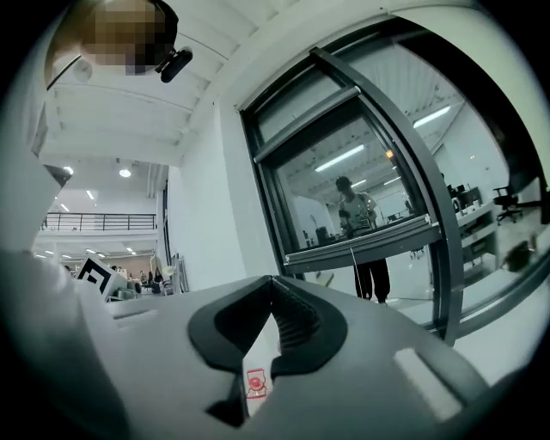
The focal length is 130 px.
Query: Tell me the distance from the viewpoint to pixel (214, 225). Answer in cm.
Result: Roughly 78.9 cm from the viewpoint.
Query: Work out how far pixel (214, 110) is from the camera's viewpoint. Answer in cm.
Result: I'd say 93.6 cm.
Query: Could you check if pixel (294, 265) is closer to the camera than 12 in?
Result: no
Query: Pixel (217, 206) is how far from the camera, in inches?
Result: That's 30.2 in.
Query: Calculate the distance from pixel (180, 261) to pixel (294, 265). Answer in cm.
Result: About 141.7 cm, straight-line.
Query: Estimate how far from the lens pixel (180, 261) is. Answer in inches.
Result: Looks like 51.5 in.
